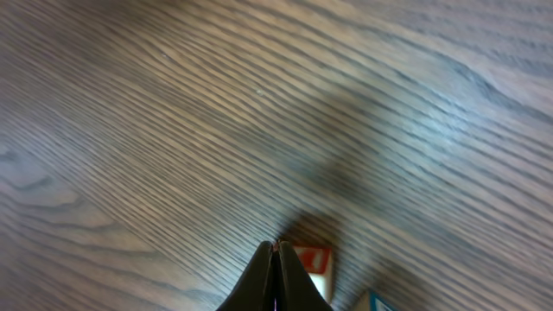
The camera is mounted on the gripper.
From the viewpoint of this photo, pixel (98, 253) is 176mm away.
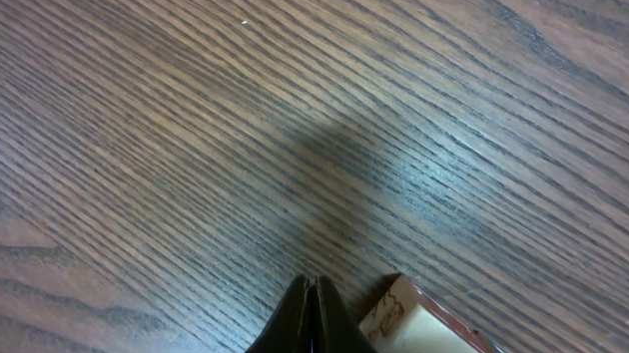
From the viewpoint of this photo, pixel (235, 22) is 117mm away.
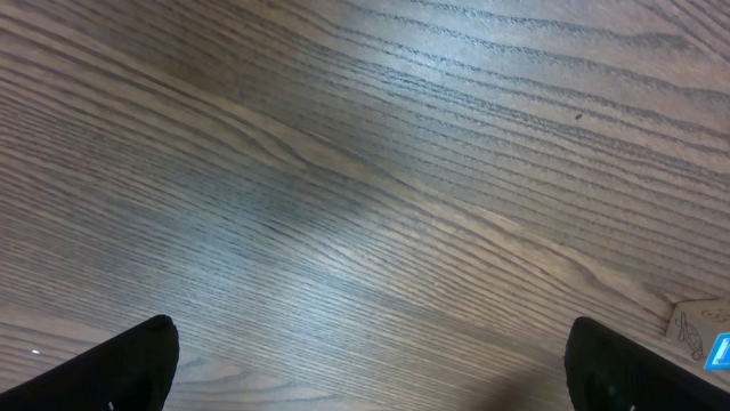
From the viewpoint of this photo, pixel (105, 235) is 197mm away.
